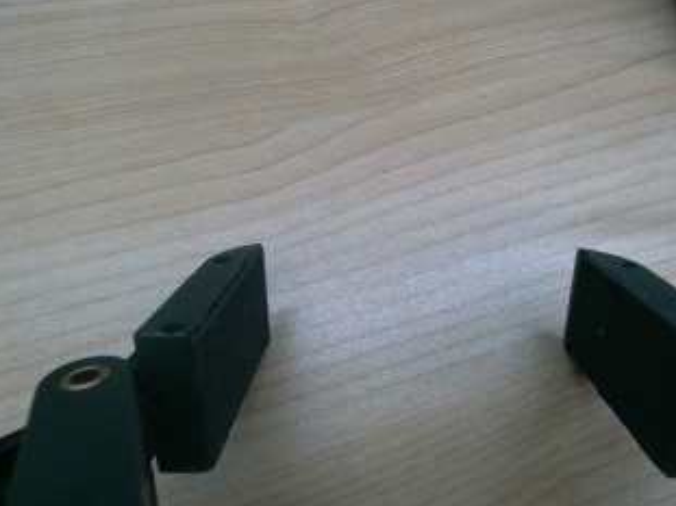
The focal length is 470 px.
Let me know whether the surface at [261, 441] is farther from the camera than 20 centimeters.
No.
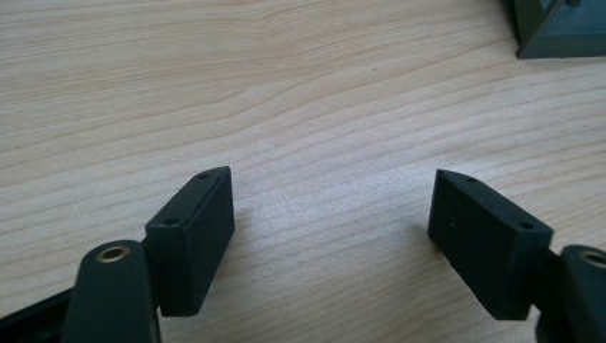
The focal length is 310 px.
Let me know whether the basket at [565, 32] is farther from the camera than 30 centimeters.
No.
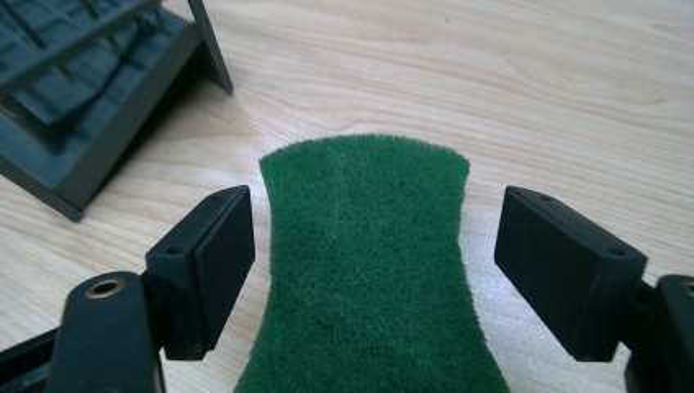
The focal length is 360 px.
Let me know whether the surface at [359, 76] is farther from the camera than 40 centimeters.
No.
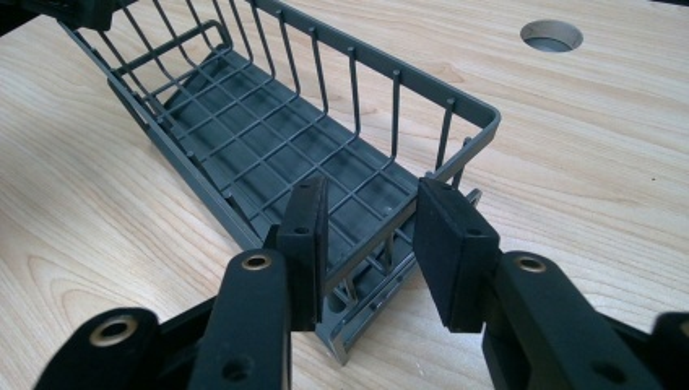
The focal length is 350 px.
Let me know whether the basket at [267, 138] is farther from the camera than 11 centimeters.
Yes.
